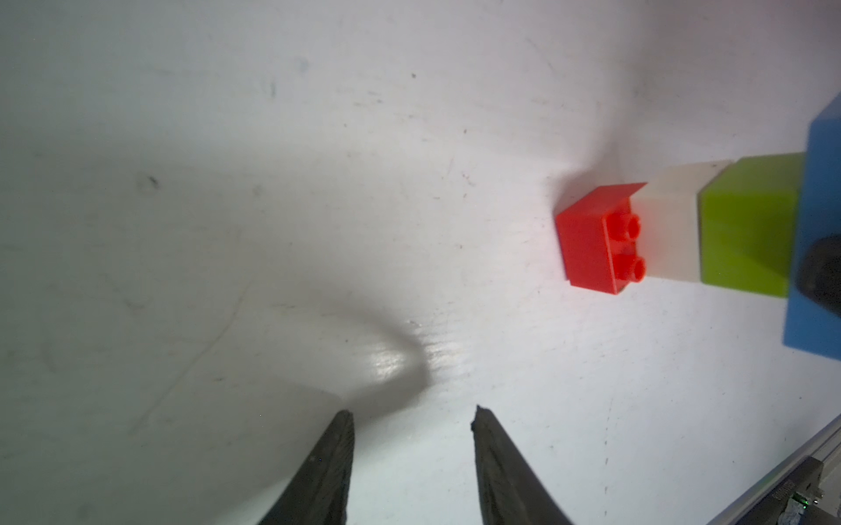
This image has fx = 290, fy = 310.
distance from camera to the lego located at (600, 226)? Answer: 10 cm
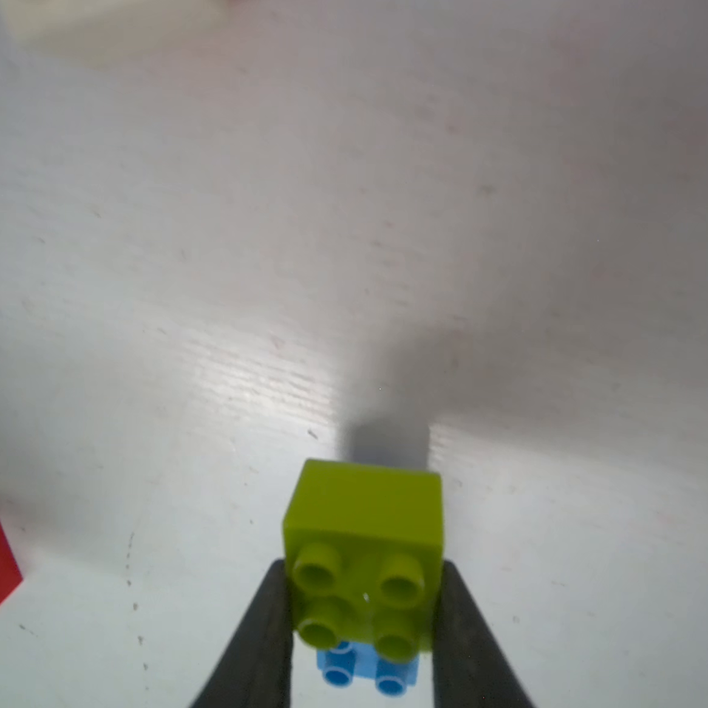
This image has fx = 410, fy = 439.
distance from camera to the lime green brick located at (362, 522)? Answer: 8 cm
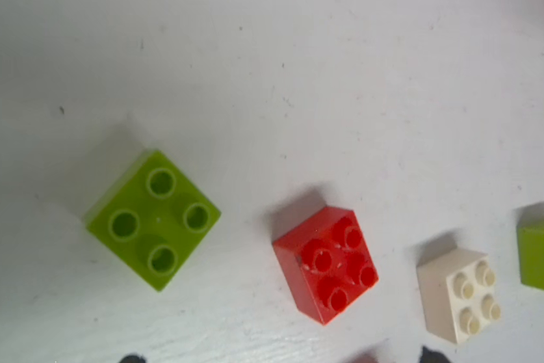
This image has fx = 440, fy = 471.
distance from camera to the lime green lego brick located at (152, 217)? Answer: 14 cm
